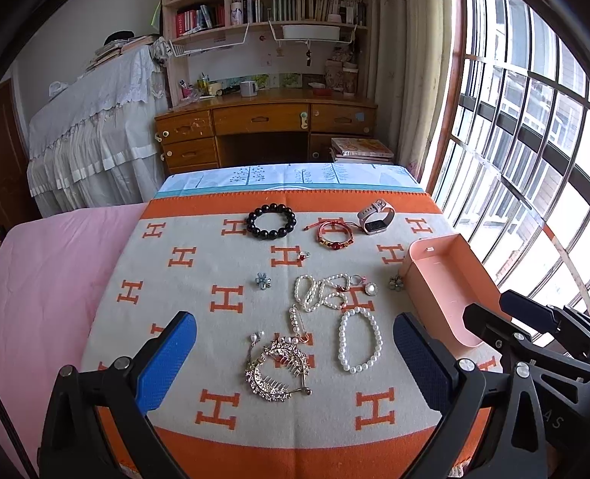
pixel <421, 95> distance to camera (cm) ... 59.7
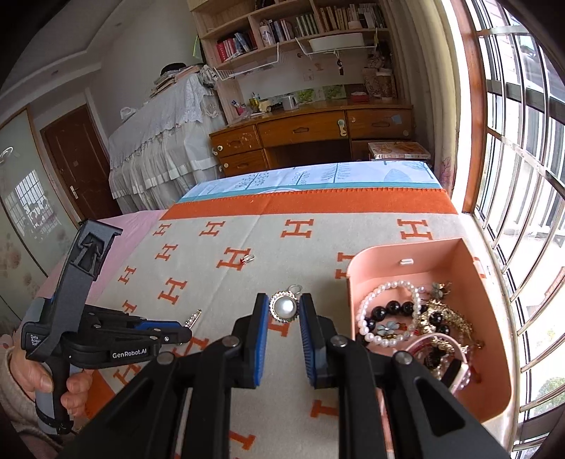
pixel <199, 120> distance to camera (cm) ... 120.9
